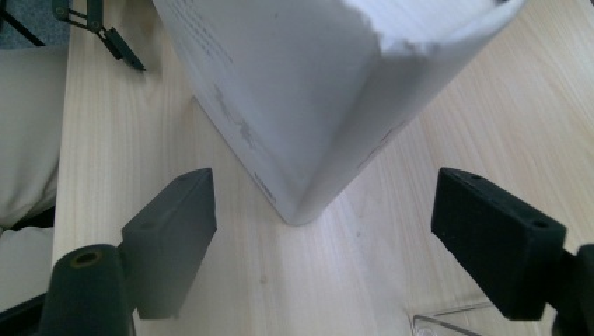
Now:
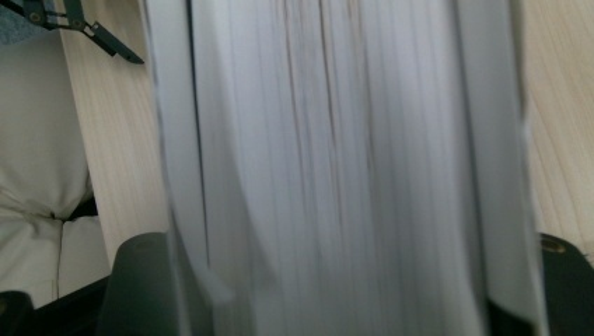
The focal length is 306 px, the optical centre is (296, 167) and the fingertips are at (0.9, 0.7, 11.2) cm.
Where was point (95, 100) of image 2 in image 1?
[86, 97]
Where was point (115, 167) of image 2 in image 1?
[88, 159]
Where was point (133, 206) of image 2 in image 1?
[97, 203]
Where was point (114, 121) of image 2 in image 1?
[99, 117]
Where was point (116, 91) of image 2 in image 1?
[109, 93]
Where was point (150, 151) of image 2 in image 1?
[128, 149]
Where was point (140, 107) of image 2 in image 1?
[128, 109]
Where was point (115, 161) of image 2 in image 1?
[89, 154]
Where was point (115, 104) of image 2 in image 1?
[104, 104]
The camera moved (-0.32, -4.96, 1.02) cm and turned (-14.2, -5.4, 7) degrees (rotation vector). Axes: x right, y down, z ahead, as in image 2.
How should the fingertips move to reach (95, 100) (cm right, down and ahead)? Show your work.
Same point in image 1: (86, 97)
Lens distortion: small
Without the rotation = (86, 97) rotated by (14.2, 5.4, -7) degrees = (100, 44)
Disparity in y = 44 − 100 = -56 px
Pixels from centre = 44 − 167 = -123 px
Depth = (focal length × move down − pixels from centre × move ahead) / disparity = (306 × (-4.96) − (-123) × 1.02) / (-56) = (-1517.76 − (-125.46)) / (-56) = -1392.3 / (-56) = 24.9 cm
Right of the camera ≈ -16.5 cm
Down from the camera ≈ -5.6 cm
Offset = (right, down, depth) − fingertips = (-16.5, -5.6, 24.9) − (0.9, 0.7, 11.2) = (-17.4, -6.3, 13.7) cm
Would closing now pinch that exact spot? no
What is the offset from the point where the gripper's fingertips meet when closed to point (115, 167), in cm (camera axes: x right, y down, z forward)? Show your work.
Same point in image 1: (88, 159)
Lens distortion: small
Without the rotation = (88, 159) rotated by (14.2, 5.4, -7) degrees = (119, 107)
Disparity in y = 107 − 167 = -60 px
Pixels from centre = 107 − 167 = -60 px
Depth = (focal length × move down − pixels from centre × move ahead) / disparity = (306 × (-4.96) − (-60) × 1.02) / (-60) = (-1517.76 − (-61.2)) / (-60) = -1456.56 / (-60) = 24.3 cm
Right of the camera = (x − centre x) × depth / focal length = (115 − 296) × 24.3 / 306 = -14.4 cm
Down from the camera = (y − centre y) × depth / focal length = (167 − 167) × 24.3 / 306 = 0.0 cm
Offset = (right, down, depth) − fingertips = (-14.4, 0.0, 24.3) − (0.9, 0.7, 11.2) = (-15.3, -0.7, 13.1) cm
Would closing now pinch that exact spot? no
